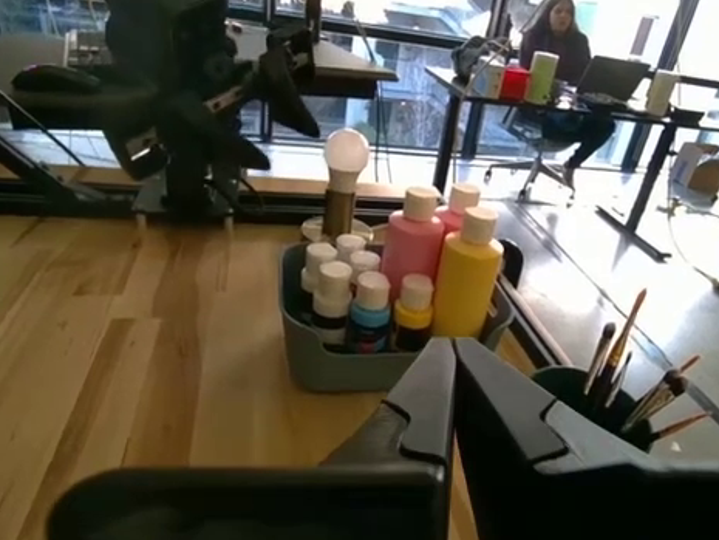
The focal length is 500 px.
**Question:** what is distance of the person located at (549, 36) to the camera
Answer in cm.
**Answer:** 254.1 cm

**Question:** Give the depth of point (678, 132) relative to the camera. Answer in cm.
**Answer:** 272.3 cm

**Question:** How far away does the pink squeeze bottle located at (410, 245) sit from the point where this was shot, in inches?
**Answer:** 16.8 in

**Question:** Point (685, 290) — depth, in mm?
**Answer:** 2519 mm

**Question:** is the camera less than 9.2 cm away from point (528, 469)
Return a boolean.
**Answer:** True

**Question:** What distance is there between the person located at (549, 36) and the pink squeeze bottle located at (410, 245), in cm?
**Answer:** 261.9 cm

